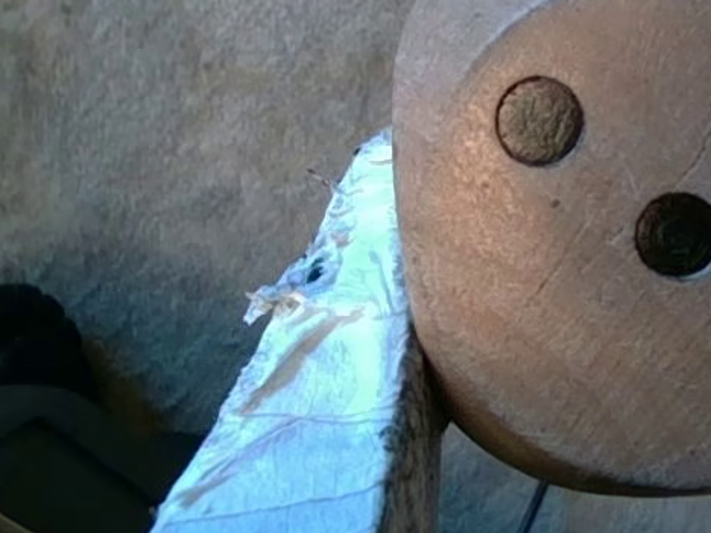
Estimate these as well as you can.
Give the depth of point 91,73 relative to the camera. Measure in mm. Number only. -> 558
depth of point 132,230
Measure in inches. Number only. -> 22.7
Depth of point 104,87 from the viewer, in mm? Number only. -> 559
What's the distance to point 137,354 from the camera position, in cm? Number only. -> 59.8
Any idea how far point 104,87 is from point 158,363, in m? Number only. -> 0.157
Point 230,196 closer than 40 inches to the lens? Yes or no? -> yes
